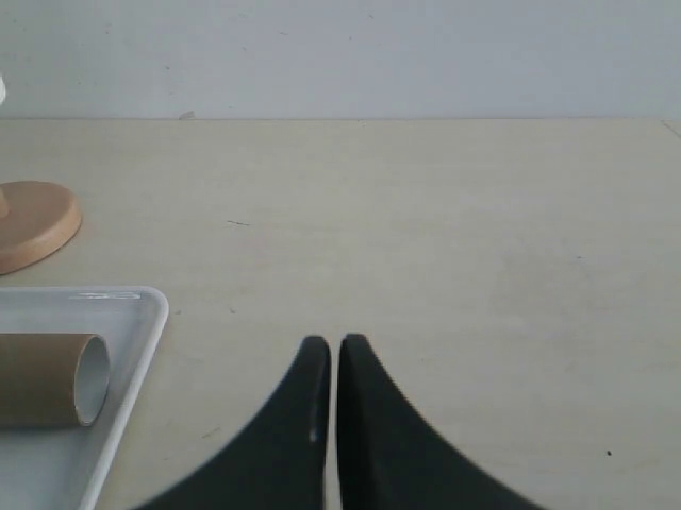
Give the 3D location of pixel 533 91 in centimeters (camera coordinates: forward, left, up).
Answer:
(64.5, -23.8, 17.4)

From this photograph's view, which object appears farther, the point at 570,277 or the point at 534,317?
the point at 570,277

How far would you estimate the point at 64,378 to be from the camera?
0.934 feet

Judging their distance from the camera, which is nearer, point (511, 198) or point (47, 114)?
point (511, 198)

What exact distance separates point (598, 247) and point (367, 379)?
1.347 ft

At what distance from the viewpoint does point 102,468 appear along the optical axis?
0.280 metres

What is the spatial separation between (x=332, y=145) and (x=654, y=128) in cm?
39.1

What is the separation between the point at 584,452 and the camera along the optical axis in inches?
11.50

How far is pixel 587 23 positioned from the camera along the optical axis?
596mm

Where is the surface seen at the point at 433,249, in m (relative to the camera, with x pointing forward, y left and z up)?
(0.447, -0.081, -0.013)

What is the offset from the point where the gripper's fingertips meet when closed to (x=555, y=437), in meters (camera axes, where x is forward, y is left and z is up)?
(0.180, -0.123, -0.083)

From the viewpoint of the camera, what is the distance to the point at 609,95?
64.5cm

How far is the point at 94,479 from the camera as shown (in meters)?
0.275

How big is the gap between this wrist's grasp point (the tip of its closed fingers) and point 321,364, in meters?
0.020

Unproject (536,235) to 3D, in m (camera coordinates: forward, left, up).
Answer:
(0.460, -0.173, -0.001)

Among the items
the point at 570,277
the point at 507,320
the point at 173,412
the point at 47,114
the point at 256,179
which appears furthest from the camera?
the point at 47,114

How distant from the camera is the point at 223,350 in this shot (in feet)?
1.173

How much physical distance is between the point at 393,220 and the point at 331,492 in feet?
0.852

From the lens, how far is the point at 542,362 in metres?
0.344

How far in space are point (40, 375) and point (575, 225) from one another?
42.4cm

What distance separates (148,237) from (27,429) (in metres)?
0.196

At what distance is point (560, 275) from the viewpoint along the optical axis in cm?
41.5

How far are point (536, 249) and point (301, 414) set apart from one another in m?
0.401

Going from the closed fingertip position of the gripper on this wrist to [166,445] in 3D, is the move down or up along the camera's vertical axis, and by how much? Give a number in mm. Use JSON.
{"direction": "down", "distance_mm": 88}

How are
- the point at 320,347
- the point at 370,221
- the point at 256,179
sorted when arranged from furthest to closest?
the point at 256,179 → the point at 370,221 → the point at 320,347

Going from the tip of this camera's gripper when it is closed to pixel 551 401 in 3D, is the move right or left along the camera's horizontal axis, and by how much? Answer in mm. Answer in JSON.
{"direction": "right", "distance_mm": 129}

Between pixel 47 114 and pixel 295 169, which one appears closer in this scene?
pixel 295 169
